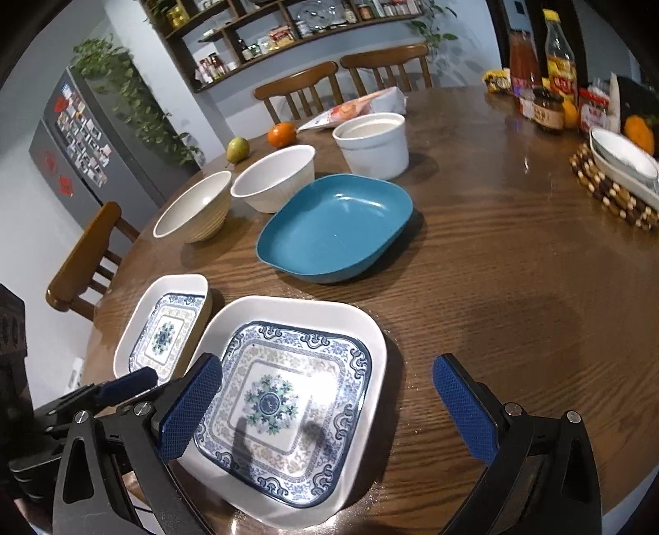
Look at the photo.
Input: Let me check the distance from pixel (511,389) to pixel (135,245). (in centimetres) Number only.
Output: 71.2
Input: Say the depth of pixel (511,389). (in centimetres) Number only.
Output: 10.6
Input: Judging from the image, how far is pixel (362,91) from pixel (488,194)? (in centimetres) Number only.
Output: 109.2
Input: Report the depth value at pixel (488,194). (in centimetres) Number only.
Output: 19.9
